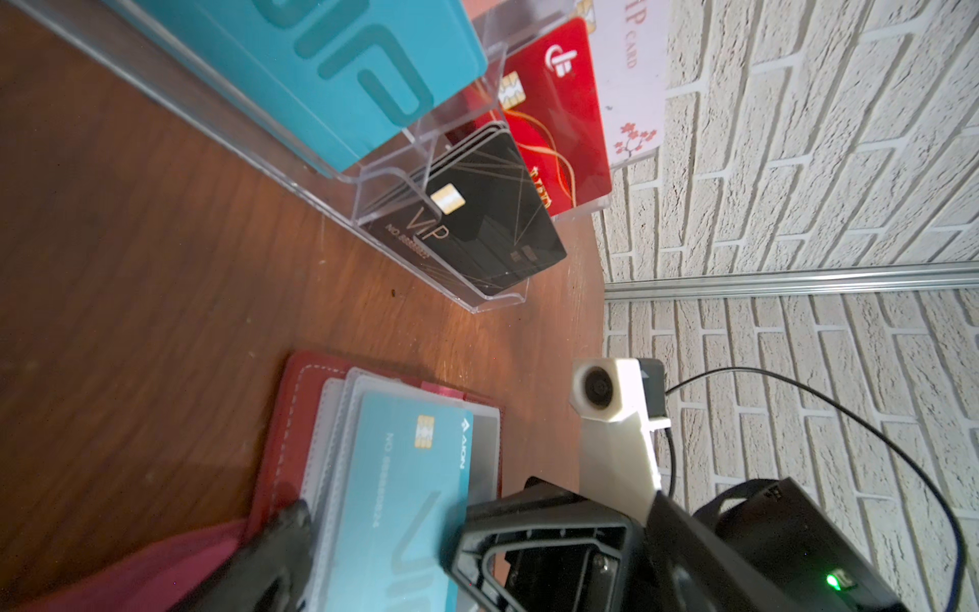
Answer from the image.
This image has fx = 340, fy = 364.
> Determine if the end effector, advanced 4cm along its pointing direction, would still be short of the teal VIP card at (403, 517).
No
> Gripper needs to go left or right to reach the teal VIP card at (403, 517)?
Left
